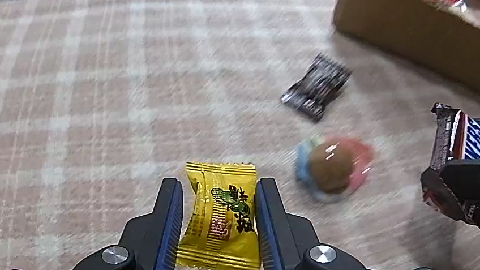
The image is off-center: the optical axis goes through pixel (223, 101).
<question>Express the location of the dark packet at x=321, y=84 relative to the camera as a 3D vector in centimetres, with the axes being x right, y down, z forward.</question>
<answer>(6.7, -1.0, 22.2)</answer>
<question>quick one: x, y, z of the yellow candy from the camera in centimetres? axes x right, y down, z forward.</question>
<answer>(0.0, 4.3, 10.3)</answer>
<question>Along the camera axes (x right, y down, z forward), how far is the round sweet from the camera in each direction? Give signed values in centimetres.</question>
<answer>(5.7, 3.3, 17.1)</answer>
